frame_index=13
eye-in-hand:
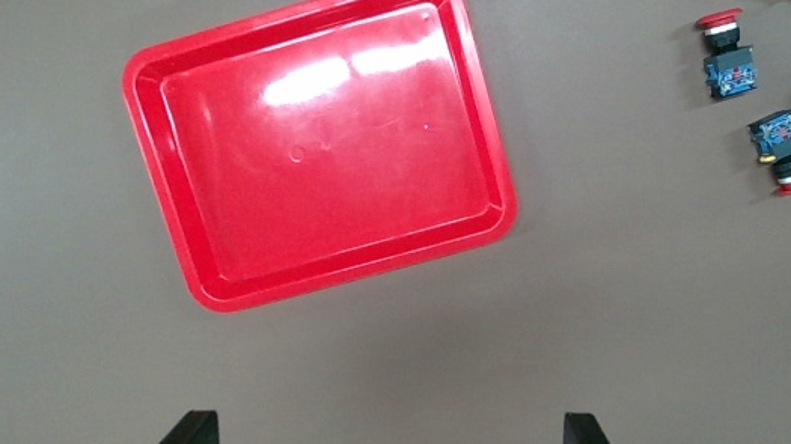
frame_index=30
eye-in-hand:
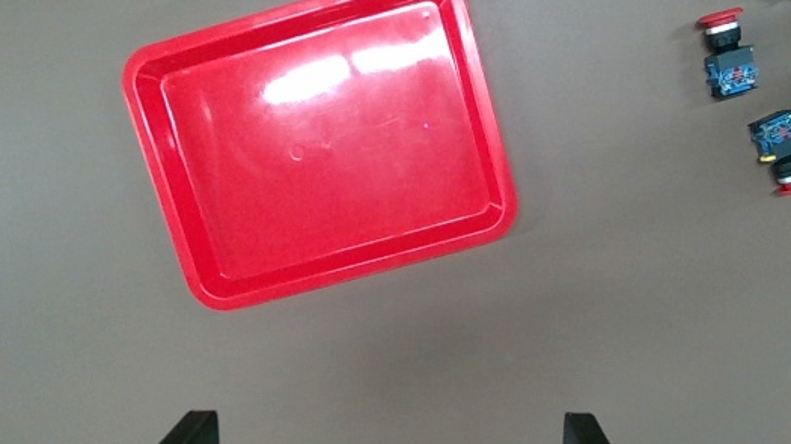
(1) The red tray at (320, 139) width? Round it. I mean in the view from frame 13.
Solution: 13 inches.
